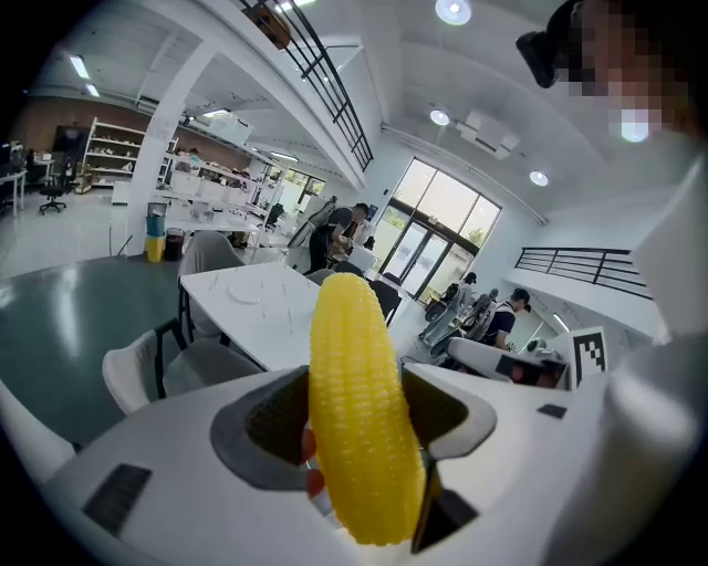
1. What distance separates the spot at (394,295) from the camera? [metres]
Roughly 1.875 m.
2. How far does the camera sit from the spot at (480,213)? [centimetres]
Approximately 467.9 cm.
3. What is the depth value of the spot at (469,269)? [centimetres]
The spot at (469,269) sits about 493.4 cm away.
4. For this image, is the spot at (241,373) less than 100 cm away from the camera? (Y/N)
Y
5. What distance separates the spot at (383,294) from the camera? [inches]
Close to 74.9 in.
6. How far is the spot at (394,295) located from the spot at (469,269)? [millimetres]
It comes to 4592 mm.
